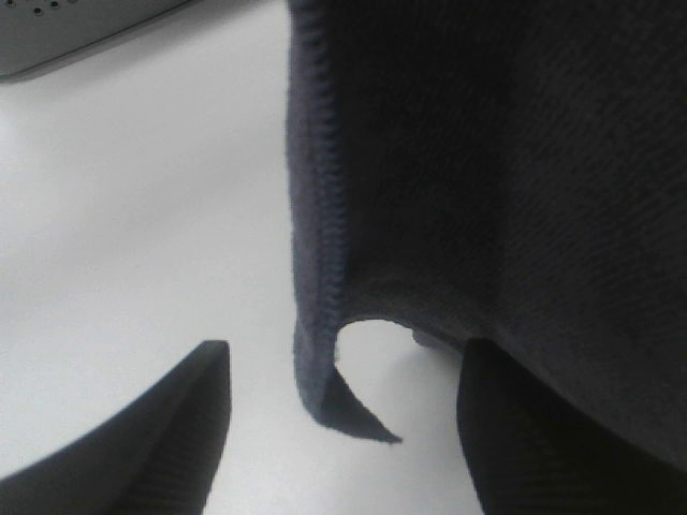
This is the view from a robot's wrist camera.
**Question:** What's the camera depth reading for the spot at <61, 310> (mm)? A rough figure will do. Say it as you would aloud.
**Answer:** Two hundred twenty-three millimetres.

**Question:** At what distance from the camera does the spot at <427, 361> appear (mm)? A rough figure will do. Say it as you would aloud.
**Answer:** Two hundred millimetres.

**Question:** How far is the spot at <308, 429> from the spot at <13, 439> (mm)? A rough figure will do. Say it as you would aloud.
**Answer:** One hundred eleven millimetres.

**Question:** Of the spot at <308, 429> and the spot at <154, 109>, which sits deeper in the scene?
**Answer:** The spot at <154, 109>.

